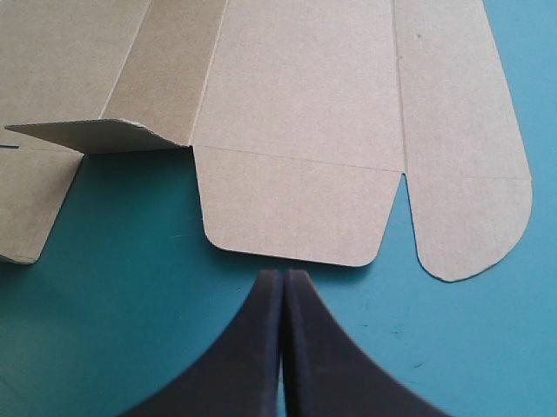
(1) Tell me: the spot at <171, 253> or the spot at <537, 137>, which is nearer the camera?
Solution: spot at <171, 253>
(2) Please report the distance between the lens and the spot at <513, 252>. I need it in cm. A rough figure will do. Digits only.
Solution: 29
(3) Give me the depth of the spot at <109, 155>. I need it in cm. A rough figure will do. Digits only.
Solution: 34
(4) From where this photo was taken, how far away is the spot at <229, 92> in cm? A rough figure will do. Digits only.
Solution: 37
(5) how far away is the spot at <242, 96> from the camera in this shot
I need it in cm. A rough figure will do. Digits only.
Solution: 36
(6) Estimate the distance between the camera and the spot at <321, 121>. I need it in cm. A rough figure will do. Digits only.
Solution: 35
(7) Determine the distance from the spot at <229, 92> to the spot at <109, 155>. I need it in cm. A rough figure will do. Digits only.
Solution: 11
